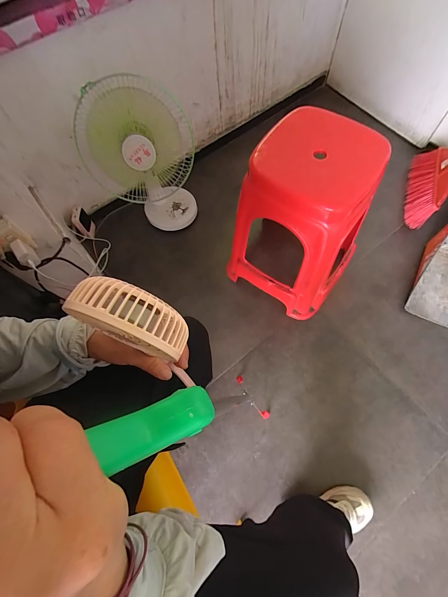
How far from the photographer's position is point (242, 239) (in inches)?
32.67

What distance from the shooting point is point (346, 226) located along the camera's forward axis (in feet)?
2.03

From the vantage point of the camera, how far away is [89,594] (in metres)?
0.10

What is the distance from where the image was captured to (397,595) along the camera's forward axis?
0.63 meters

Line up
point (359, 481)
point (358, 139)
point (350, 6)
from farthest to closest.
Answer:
point (350, 6)
point (359, 481)
point (358, 139)

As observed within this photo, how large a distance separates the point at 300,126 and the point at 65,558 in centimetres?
80.5

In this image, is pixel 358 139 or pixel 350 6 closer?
pixel 358 139

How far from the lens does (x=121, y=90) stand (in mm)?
802

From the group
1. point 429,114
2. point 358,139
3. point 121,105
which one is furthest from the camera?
point 429,114

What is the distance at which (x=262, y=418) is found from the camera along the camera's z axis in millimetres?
805

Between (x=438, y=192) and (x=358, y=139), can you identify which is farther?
(x=438, y=192)

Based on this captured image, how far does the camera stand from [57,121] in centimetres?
86.1

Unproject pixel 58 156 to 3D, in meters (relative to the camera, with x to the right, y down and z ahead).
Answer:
(-0.527, -0.452, 0.926)

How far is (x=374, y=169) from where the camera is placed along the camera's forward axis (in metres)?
0.59

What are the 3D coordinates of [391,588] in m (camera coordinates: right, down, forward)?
(0.435, 0.751, 0.632)

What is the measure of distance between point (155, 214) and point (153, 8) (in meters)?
0.56

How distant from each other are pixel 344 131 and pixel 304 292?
1.363 ft

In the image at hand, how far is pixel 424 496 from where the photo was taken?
0.71 m

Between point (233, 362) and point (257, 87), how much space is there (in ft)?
3.83

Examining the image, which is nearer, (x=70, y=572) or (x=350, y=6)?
(x=70, y=572)

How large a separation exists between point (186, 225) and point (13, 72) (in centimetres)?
59.9

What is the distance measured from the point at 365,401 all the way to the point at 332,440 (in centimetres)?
16.0

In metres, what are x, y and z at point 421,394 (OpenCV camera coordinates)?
(0.627, 0.307, 0.814)
